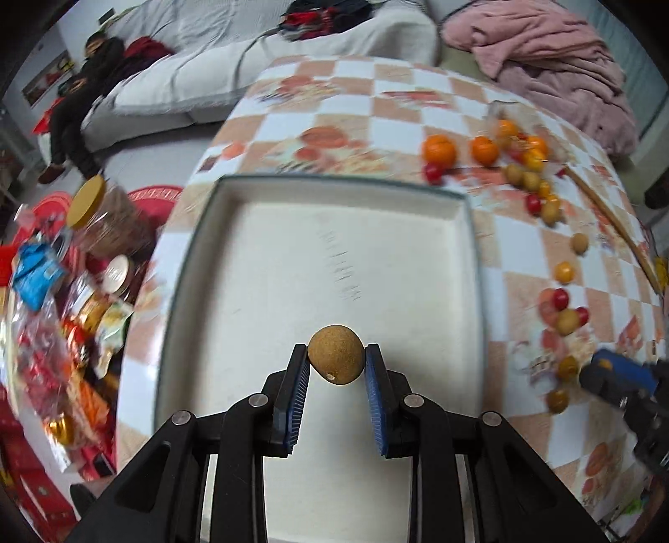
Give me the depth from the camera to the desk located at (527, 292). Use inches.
7.5 inches
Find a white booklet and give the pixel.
Not found
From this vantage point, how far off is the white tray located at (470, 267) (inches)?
6.8 inches
